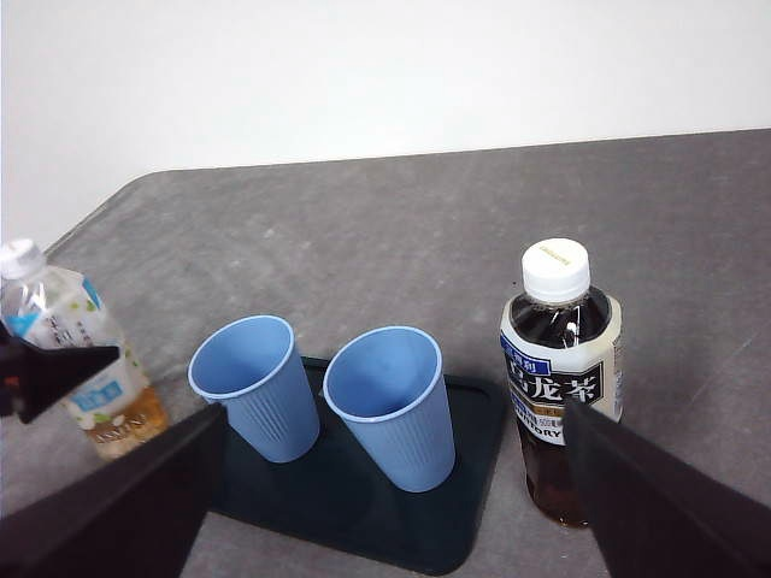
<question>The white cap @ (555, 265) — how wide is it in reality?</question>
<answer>about 2.9 centimeters</answer>
